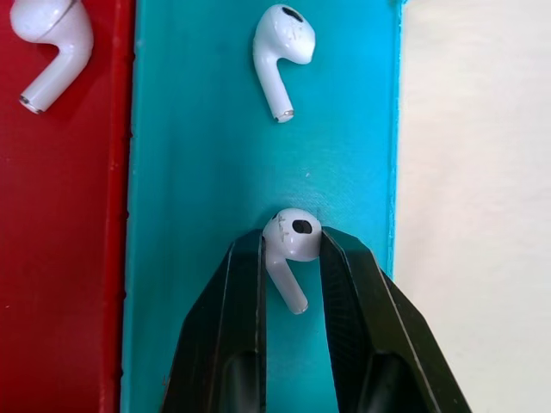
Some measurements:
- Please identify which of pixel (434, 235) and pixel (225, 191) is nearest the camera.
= pixel (225, 191)
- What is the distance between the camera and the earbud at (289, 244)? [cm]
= 9.0
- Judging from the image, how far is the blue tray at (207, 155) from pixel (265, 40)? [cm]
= 3.7
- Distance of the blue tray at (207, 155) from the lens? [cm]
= 10.2
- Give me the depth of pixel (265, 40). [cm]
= 9.5
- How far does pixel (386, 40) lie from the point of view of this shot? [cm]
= 11.0
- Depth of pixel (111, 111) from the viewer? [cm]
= 9.4
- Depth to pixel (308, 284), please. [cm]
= 10.7
